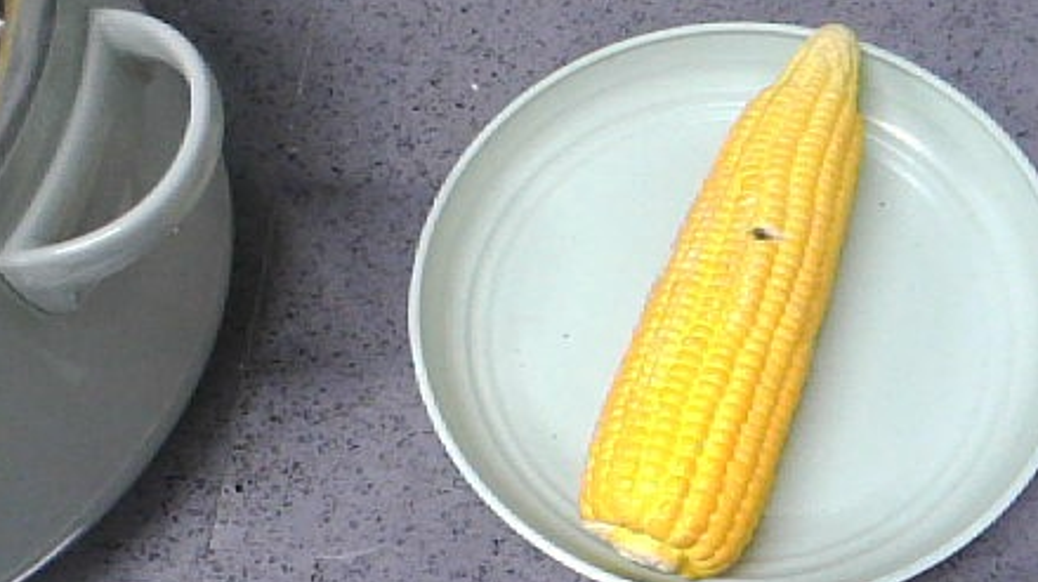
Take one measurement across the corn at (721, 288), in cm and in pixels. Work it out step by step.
Physical size ≈ 4.6 cm
Edges: (666, 270), (820, 321)
Size in the image = sqrt((820 - 666)^2 + (321 - 270)^2) = 162 px
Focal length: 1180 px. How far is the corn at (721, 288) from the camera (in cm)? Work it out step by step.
Distance from the camera = focal length * physical size / size in the image = 1180 * 4.6 / 162 = 33.5 cm
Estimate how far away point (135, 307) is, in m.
0.308
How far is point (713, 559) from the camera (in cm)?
31.2
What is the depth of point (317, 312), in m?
0.388
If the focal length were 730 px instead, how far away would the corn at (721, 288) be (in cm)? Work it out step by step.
Distance from the camera = focal length * physical size / size in the image = 730 * 4.6 / 162 = 20.7 cm
